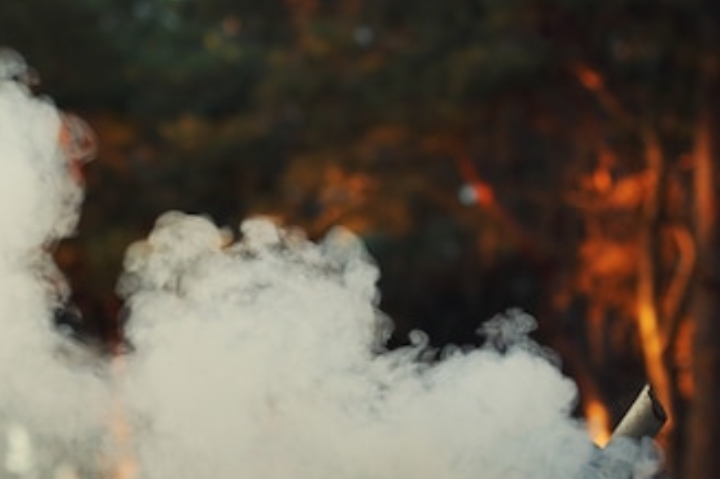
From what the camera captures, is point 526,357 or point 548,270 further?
point 548,270

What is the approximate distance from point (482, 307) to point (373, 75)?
6.86 metres

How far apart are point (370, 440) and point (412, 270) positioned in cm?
1659

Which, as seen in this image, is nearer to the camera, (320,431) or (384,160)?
(320,431)

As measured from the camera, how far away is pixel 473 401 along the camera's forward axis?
6.50 m

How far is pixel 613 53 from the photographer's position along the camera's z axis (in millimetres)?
18889

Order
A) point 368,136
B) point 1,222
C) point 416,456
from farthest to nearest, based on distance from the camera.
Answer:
point 368,136
point 1,222
point 416,456

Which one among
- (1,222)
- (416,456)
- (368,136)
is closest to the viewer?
(416,456)

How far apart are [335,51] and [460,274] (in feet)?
20.0

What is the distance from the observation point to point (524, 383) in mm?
6491

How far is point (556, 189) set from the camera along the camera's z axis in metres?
21.9

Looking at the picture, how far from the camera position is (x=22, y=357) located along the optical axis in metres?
8.82

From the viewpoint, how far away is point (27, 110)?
927 cm

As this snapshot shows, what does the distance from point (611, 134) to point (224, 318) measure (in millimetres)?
13549

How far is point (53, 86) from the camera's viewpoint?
2082 centimetres

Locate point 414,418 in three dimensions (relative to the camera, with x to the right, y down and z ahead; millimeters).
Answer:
(222, 731, 6541)

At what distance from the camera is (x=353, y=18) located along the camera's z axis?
18.7 m

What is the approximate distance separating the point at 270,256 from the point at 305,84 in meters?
11.6

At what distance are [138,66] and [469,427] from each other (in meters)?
15.5

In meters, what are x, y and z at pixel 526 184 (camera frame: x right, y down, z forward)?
(2.39, -0.79, 23.24)

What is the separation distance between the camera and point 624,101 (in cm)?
1882

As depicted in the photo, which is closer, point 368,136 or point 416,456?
point 416,456

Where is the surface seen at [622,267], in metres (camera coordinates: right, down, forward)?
(3.36, 0.37, 20.72)
